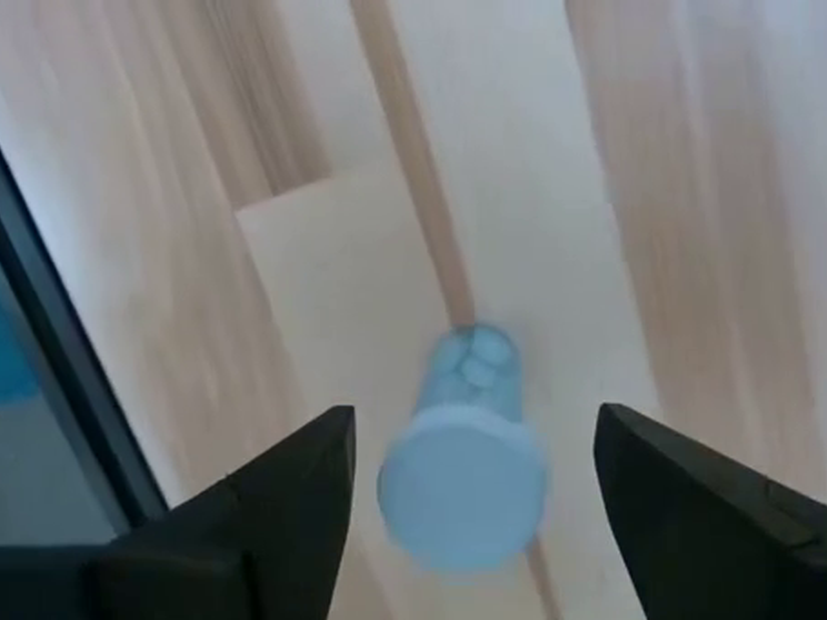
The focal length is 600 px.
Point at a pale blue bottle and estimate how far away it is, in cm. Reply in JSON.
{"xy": [466, 462], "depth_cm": 9.0}
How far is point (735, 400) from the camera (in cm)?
14.3
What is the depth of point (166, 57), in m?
0.137
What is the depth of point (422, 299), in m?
0.146
